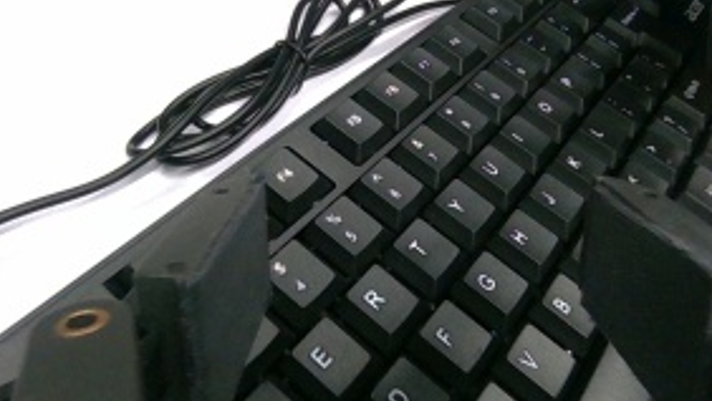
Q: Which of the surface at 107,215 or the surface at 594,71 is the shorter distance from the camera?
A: surface at 107,215
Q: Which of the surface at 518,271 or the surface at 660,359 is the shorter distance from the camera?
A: surface at 660,359
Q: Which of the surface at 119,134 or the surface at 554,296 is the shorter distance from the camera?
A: surface at 554,296
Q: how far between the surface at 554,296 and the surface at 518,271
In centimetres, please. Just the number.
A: 1.1
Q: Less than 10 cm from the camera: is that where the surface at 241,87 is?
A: No
